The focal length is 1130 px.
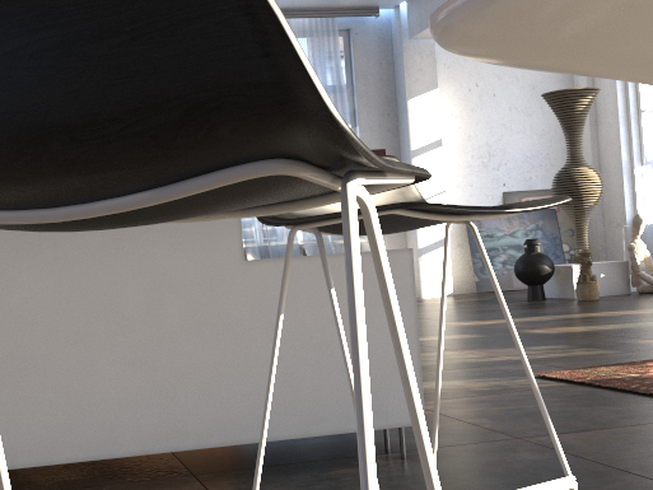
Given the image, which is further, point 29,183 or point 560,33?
point 560,33

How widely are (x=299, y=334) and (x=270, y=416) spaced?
0.87 feet

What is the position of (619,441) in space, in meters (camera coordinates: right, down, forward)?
(0.93, 0.62, 3.64)

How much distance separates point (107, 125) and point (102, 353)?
2.69 meters

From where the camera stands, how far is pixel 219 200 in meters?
0.72

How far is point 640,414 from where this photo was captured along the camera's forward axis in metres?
4.16

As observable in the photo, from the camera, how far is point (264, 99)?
644 mm

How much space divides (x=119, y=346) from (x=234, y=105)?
8.91ft

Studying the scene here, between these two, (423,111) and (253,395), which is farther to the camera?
(423,111)

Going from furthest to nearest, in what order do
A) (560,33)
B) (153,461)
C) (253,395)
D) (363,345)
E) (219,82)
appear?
(153,461) > (253,395) > (560,33) > (363,345) > (219,82)

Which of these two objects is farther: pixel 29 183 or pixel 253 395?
pixel 253 395

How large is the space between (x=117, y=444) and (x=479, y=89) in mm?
13340

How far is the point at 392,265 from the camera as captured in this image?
3517mm

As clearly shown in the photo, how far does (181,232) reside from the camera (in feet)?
10.9

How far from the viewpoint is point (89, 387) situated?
10.7 feet

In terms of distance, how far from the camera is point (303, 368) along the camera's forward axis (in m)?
3.43

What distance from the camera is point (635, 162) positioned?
50.8ft

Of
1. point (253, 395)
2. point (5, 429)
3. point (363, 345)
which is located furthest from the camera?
point (253, 395)

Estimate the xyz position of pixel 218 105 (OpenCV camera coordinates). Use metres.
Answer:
(-0.06, -0.08, 0.64)

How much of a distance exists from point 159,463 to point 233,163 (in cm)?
321

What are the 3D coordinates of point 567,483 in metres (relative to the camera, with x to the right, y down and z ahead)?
(0.38, 0.38, 1.81)

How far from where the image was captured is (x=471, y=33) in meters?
1.36

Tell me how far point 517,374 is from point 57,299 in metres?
3.02
